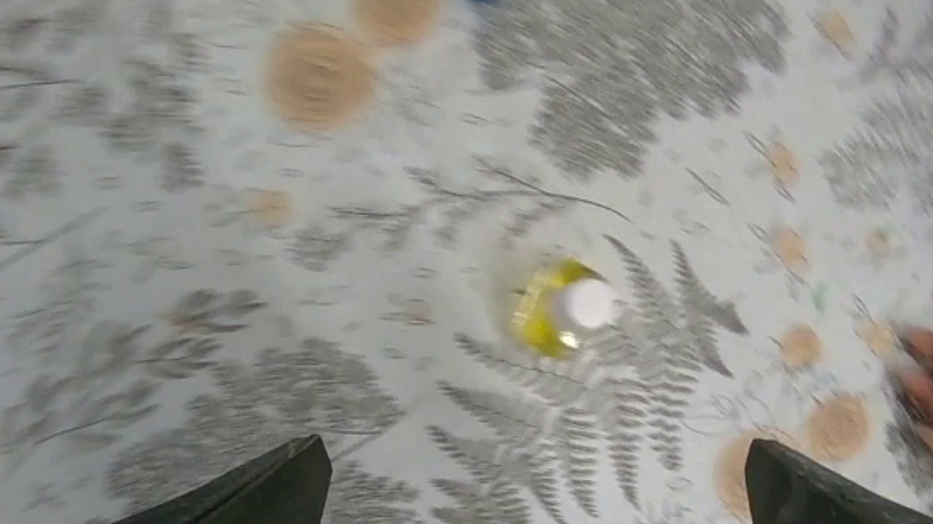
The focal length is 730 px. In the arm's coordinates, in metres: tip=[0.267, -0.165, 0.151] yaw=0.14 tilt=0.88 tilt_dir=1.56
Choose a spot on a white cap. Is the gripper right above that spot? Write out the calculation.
White cap: pixel (580, 305)
Going straight down, the gripper lands at: (472, 410)
Offset right in the picture ≈ 0.037 m
Offset up in the picture ≈ 0.040 m
Picture right, in the arm's axes = (cos(yaw), sin(yaw)) = (cos(0.14), sin(0.14)) = (0.990, 0.140)
Picture up, in the arm's axes = (-sin(yaw), cos(yaw)) = (-0.140, 0.990)
Move = offset right × picture right + offset up × picture up = 0.037 × (0.990, 0.140) + 0.040 × (-0.140, 0.990) = (0.031, 0.045) m
New position = tip + move = (0.267, -0.165) + (0.031, 0.045) = (0.298, -0.120) m
Length of the move = √(0.031² + 0.045²) = 0.055 m
Lined up (within 0.02 m)? 0.055 ≥ 0.02, so no
